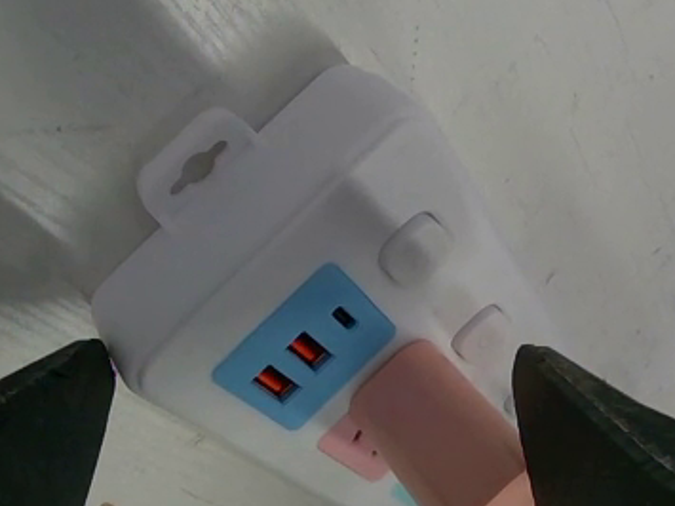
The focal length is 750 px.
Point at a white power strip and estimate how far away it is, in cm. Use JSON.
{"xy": [326, 240], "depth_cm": 14.3}
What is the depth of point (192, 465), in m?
0.206
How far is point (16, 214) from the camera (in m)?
0.142
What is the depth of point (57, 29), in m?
0.128
